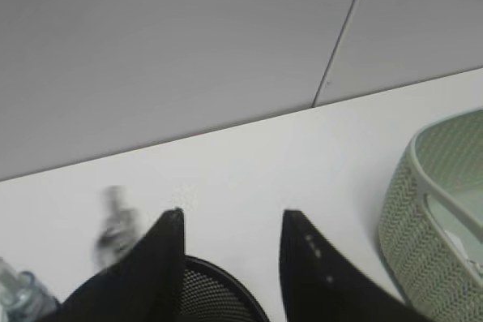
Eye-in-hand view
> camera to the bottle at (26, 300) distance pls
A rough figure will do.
I'd estimate 11 centimetres.
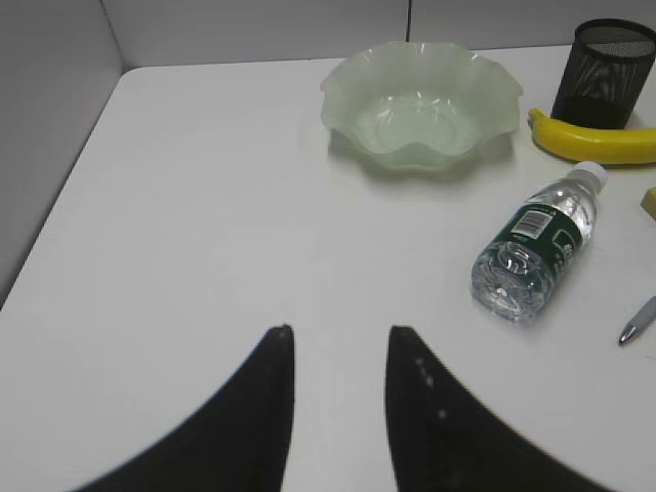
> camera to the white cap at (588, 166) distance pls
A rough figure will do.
I'd estimate 47 centimetres.
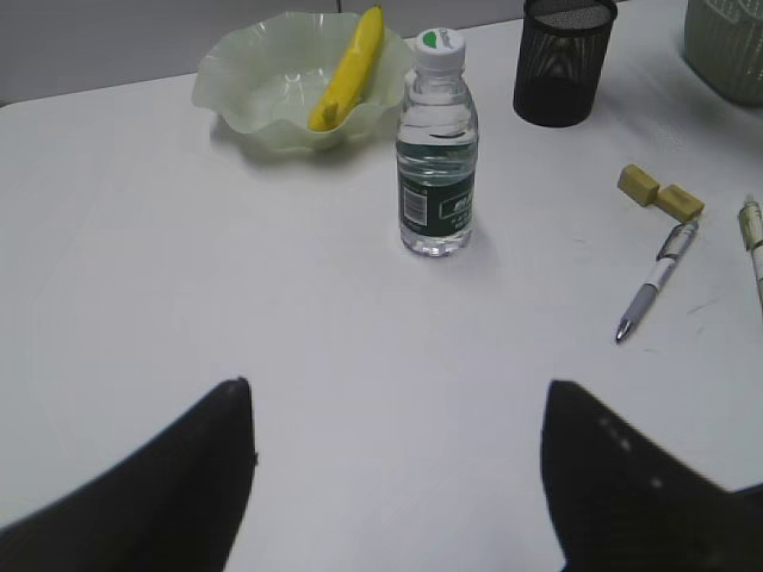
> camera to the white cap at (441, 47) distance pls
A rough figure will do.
I'd estimate 36 centimetres.
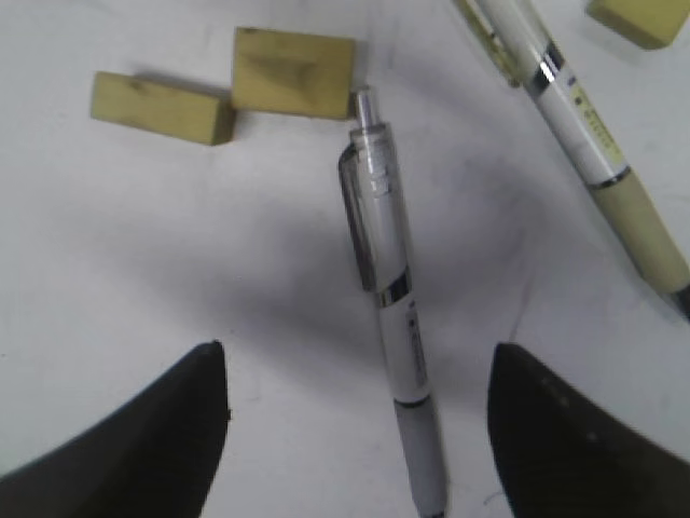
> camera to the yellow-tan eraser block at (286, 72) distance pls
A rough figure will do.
I'd estimate 13 centimetres.
